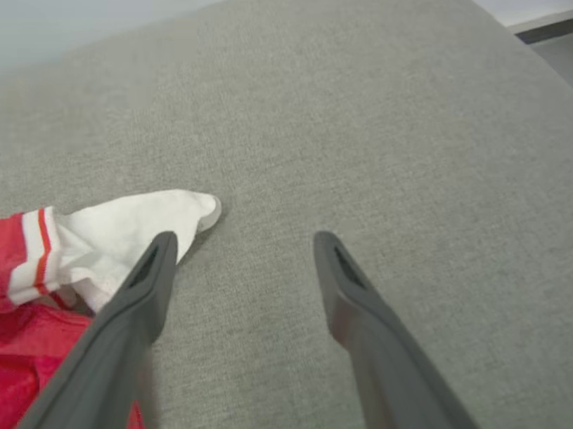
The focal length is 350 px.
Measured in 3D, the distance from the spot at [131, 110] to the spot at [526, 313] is 11.2 inches.
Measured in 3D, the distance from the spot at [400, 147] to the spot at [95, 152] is 8.4 inches.
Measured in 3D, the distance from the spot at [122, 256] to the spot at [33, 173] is 5.0 inches.
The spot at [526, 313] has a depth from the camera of 6.9 inches.
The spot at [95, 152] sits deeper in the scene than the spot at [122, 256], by 2.5 inches.
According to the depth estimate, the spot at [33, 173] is 9.2 inches from the camera.
